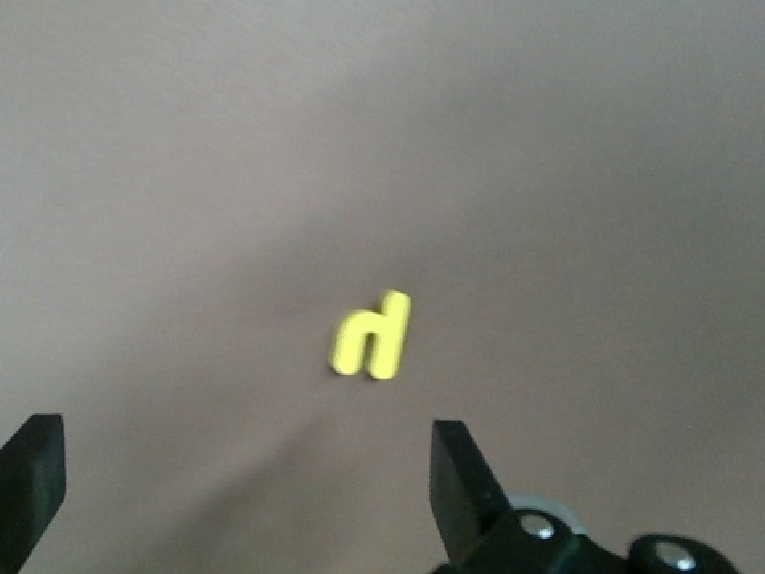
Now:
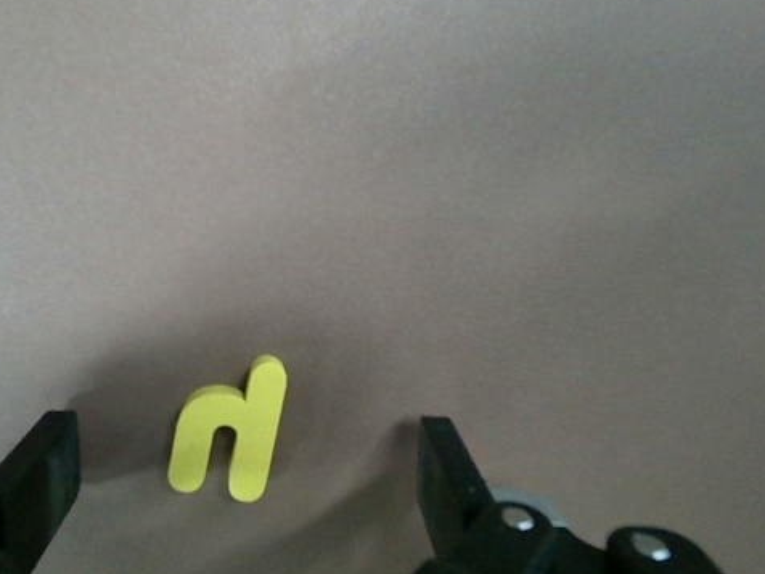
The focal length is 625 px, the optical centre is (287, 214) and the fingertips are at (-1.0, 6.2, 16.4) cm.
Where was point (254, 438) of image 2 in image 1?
[390, 339]
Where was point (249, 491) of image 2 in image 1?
[387, 372]
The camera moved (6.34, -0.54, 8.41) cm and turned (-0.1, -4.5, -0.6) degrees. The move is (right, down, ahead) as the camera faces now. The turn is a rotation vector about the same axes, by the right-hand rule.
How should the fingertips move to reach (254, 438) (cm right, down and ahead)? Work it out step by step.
In image 1: (390, 339)
Lens distortion: small
Corrected for the turn = (390, 339) rotated by (0.1, 4.5, 0.6) degrees = (440, 341)
Disparity in x = 440 - 254 = 186 px
Pixels from centre = 440 - 287 = 153 px
Depth = (focal length * move right - pixels from centre * move ahead) / disparity = (625 * 6.34 - 153 * 8.41) / 186 = (3962.5 - 1286.73) / 186 = 2675.77 / 186 = 14.4 cm
Right of the camera = (x - centre x) * depth / focal length = (254 - 287) * 14.4 / 625 = -0.8 cm
Down from the camera = (y - centre y) * depth / focal length = (438 - 214) * 14.4 / 625 = 5.2 cm
From the fingertips = (right, down, depth) - fingertips = (-0.8, 5.2, 14.4) - (-1.0, 6.2, 16.4) = (0.2, -1.0, -2.0) cm
Between the fingers? maybe
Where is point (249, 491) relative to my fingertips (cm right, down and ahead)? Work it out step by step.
In image 1: (387, 372)
Lens distortion: small
Corrected for the turn = (387, 372) rotated by (0.1, 4.5, 0.6) degrees = (436, 375)
Disparity in x = 436 - 249 = 187 px
Pixels from centre = 436 - 287 = 149 px
Depth = (focal length * move right - pixels from centre * move ahead) / disparity = (625 * 6.34 - 149 * 8.41) / 187 = (3962.5 - 1253.09) / 187 = 2709.41 / 187 = 14.5 cm
Right of the camera = (x - centre x) * depth / focal length = (249 - 287) * 14.5 / 625 = -0.9 cm
Down from the camera = (y - centre y) * depth / focal length = (491 - 214) * 14.5 / 625 = 6.4 cm
From the fingertips = (right, down, depth) - fingertips = (-0.9, 6.4, 14.5) - (-1.0, 6.2, 16.4) = (0.1, 0.2, -1.9) cm
Between the fingers? yes
